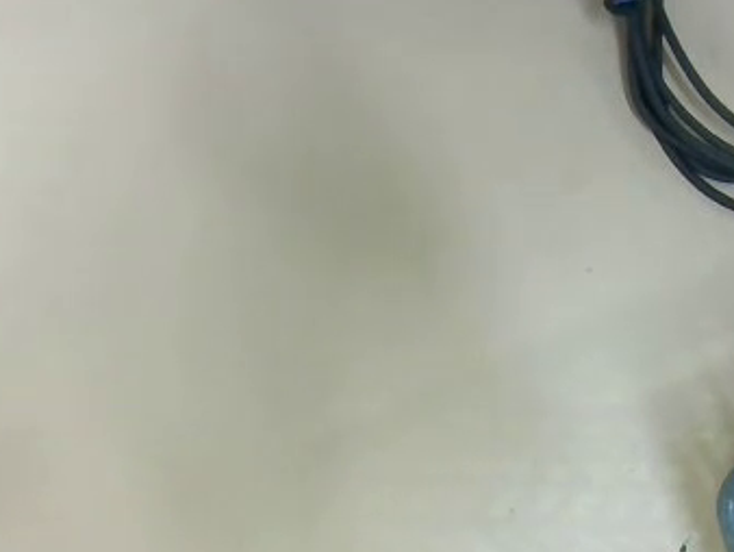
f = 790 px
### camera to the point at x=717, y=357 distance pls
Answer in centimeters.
29.2 cm

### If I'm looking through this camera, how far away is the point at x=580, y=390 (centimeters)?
29.5 cm

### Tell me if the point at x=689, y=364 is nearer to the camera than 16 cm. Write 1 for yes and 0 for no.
0

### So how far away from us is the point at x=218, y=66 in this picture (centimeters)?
31.3 cm

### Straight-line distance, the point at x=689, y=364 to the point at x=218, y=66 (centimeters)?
22.5 cm

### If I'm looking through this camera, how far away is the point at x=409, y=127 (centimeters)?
30.6 cm

